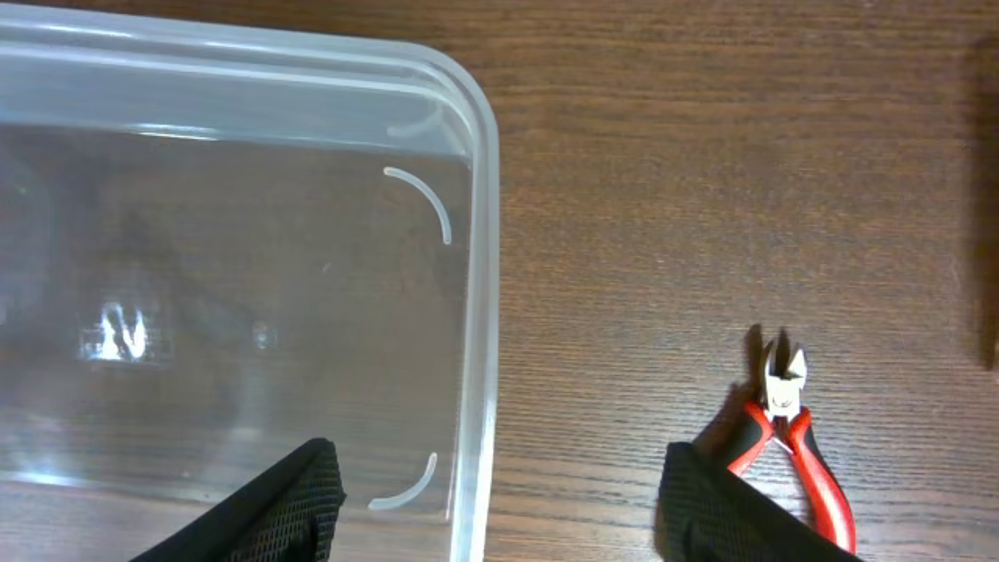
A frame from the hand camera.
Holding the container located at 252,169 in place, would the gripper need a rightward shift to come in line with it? no
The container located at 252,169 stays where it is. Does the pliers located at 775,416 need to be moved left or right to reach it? left
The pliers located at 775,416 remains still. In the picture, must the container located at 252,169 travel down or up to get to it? down
